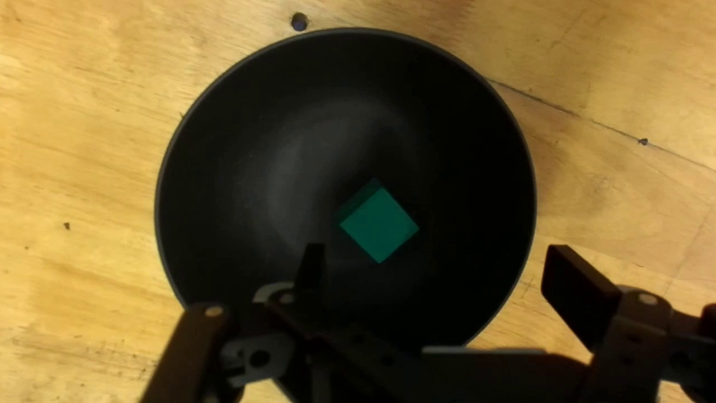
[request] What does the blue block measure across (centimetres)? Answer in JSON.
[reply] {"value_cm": 3.9}
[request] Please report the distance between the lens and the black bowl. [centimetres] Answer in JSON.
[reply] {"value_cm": 20.5}
